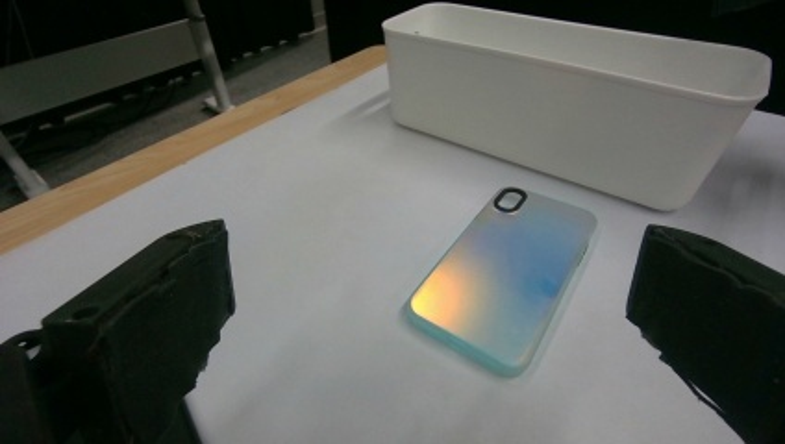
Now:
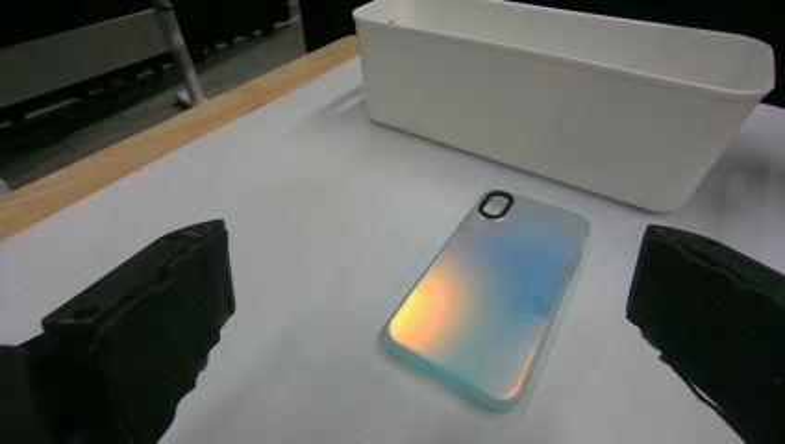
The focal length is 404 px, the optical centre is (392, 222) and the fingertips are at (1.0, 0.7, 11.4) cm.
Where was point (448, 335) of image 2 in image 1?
[464, 310]
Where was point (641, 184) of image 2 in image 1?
[646, 183]
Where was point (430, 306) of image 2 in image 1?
[448, 285]
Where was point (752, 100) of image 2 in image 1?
[747, 106]
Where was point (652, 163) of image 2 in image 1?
[656, 164]
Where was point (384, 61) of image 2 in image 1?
[410, 69]
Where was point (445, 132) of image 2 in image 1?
[464, 134]
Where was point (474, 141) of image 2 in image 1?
[492, 143]
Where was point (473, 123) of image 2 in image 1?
[490, 125]
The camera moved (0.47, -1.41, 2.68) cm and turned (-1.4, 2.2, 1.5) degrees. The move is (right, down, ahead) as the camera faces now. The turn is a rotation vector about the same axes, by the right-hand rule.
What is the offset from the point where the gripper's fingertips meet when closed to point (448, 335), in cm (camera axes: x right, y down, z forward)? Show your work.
Match in image 1: (464, 310)
Lens distortion: small
Corrected for the turn = (464, 310) rotated by (1.4, -2.2, -1.5) degrees = (450, 298)
Shift in y = 298 - 335 = -37 px
Pixels from centre = 298 - 222 = 76 px
Depth = (focal length · move down - pixels from centre · move ahead) / shift = (404 · (-1.41) - 76 · 2.68) / (-37) = (-569.64 - 203.68) / (-37) = -773.32 / (-37) = 20.9 cm
Right of the camera = (x - centre x) · depth / focal length = (448 - 392) · 20.9 / 404 = 2.9 cm
Down from the camera = (y - centre y) · depth / focal length = (335 - 222) · 20.9 / 404 = 5.8 cm
Offset = (right, down, depth) - fingertips = (2.9, 5.8, 20.9) - (1.0, 0.7, 11.4) = (1.9, 5.1, 9.5) cm
Between the fingers? no
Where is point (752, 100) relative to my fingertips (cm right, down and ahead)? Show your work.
Match in image 1: (747, 106)
Lens distortion: small
Corrected for the turn = (747, 106) rotated by (1.4, -2.2, -1.5) degrees = (720, 90)
Shift in x = 720 - 752 = -32 px
Pixels from centre = 720 - 392 = 328 px
Depth = (focal length · move right - pixels from centre · move ahead) / shift = (404 · 0.47 - 328 · 2.68) / (-32) = (189.88 - 879.04) / (-32) = -689.16 / (-32) = 21.5 cm
Right of the camera ≈ 19.4 cm
Down from the camera ≈ -6.6 cm
Offset = (right, down, depth) - fingertips = (19.4, -6.6, 21.5) - (1.0, 0.7, 11.4) = (18.4, -7.3, 10.1) cm
Between the fingers? no
